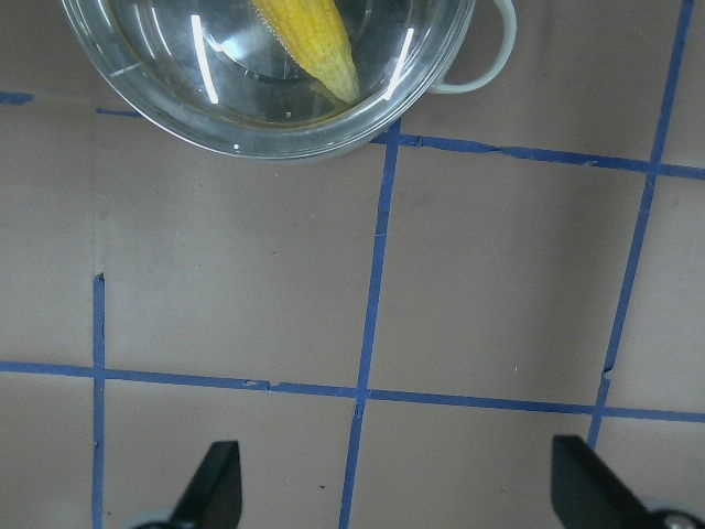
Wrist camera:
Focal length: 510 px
In the direction the gripper is pointing, how far off is the lid near <166, 77>? Give it in cm. Just the number. 20
In the camera on the hand, the lid near <166, 77> is how much up or down from the gripper center line? Give it in cm. Just the number. Positive means up. +17
In the left-right direction, how far is the lid near <166, 77> from the fingers? Give it in cm. Just the number. Use signs: + is right. -14
